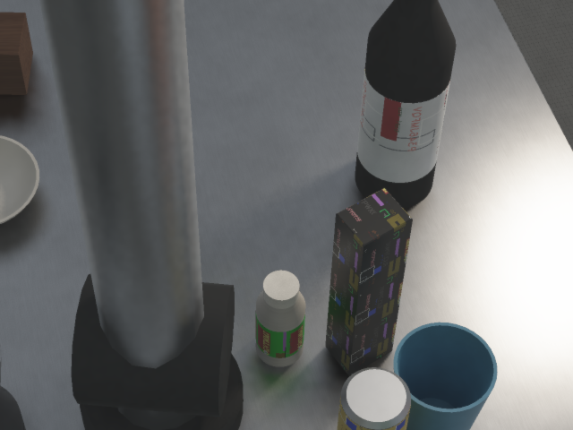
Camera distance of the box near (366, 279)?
1050 millimetres
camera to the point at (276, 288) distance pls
1101 millimetres
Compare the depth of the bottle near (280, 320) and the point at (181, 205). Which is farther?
The bottle near (280, 320)
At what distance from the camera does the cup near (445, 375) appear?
1122 millimetres
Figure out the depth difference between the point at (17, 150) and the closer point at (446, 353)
179 millimetres
